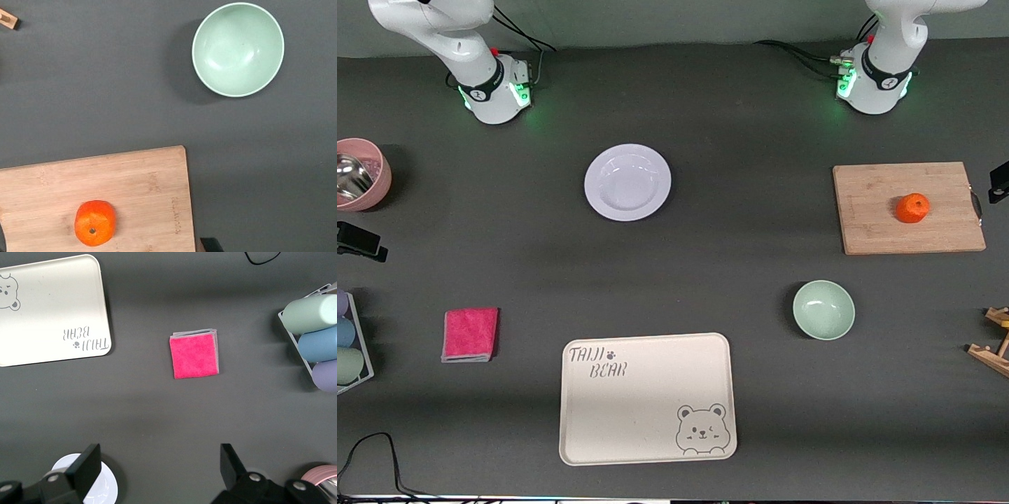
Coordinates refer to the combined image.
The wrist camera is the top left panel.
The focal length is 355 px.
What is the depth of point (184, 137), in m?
0.590
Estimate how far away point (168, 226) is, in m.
0.606
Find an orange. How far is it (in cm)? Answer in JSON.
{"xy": [95, 223], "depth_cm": 54.8}
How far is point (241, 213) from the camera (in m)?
0.615
